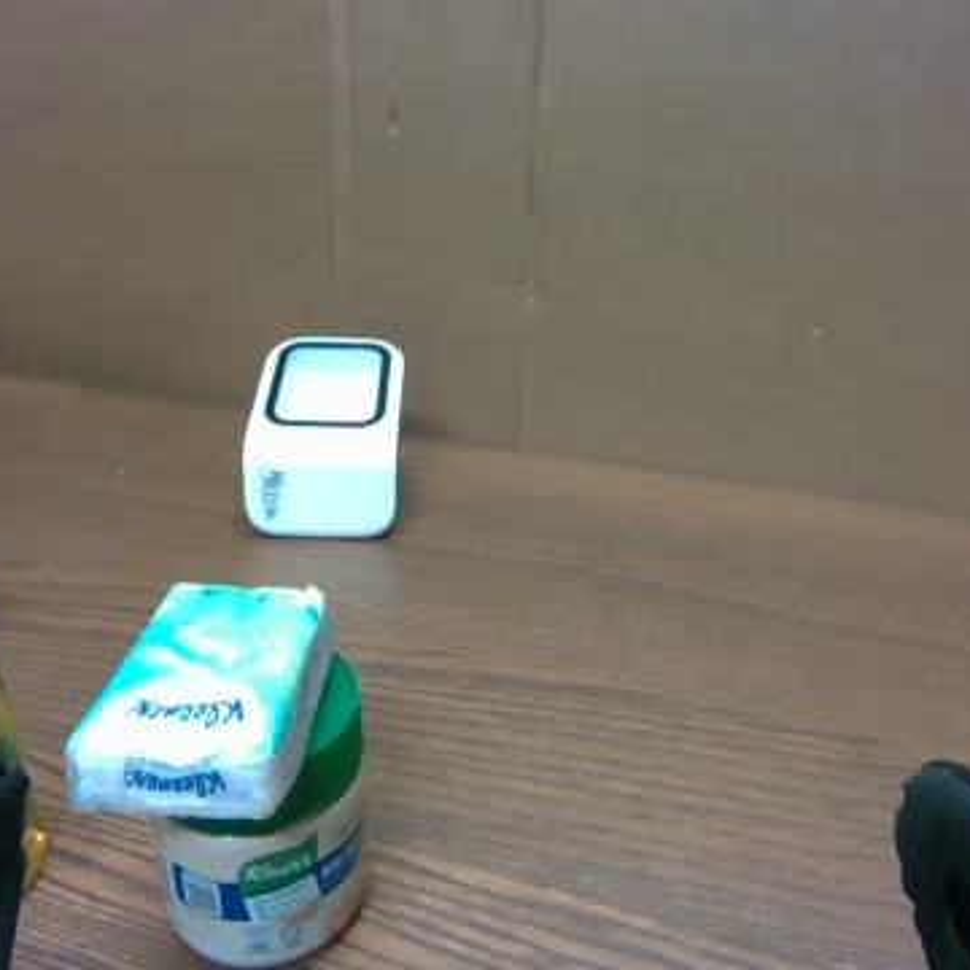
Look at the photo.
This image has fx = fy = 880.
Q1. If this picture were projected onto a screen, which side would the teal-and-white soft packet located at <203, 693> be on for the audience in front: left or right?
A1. left

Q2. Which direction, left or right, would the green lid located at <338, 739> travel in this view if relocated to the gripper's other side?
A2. right

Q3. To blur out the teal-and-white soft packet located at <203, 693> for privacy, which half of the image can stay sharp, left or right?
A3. right

